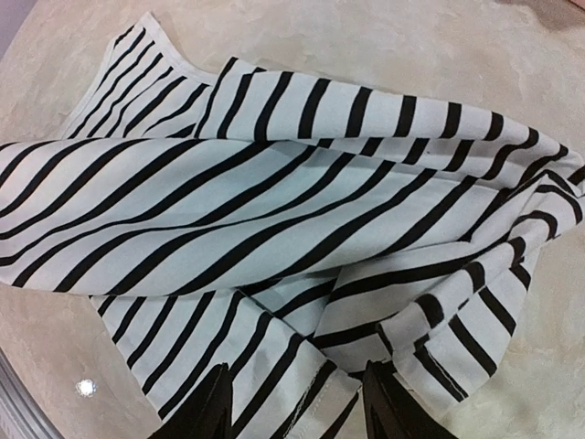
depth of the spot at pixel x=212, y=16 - 19 cm
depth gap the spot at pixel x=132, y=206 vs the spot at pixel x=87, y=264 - 2 cm
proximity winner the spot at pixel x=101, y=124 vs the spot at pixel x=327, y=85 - The spot at pixel x=327, y=85
